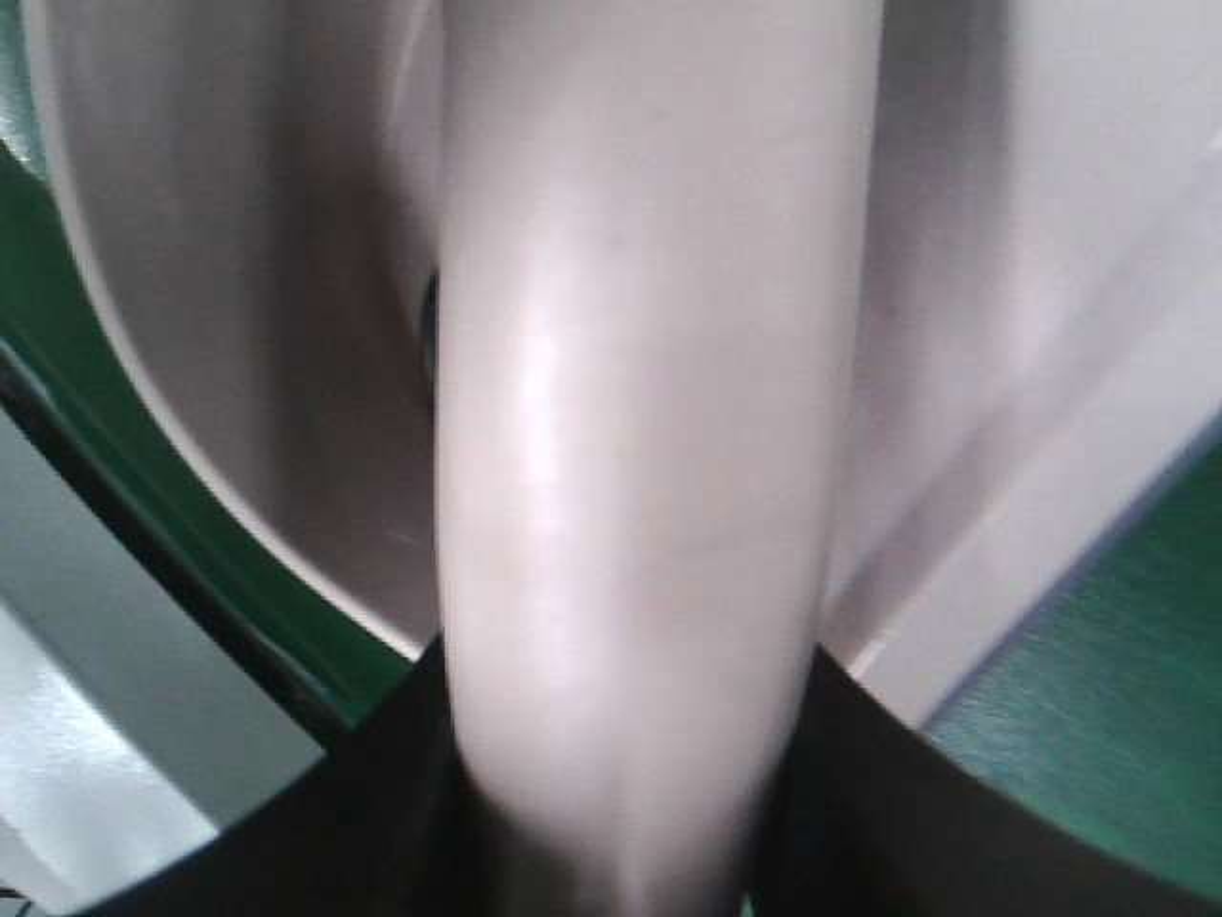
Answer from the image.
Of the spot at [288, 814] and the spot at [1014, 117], the spot at [288, 814] is higher.
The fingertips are 3 inches off the table.
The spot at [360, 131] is 1 inch above the table.
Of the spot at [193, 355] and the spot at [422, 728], the spot at [193, 355] is lower.
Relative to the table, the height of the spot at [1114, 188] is 0 inches.
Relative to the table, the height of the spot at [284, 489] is 2 inches.
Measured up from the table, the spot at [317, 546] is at 2 inches.
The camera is 7 inches above the table.
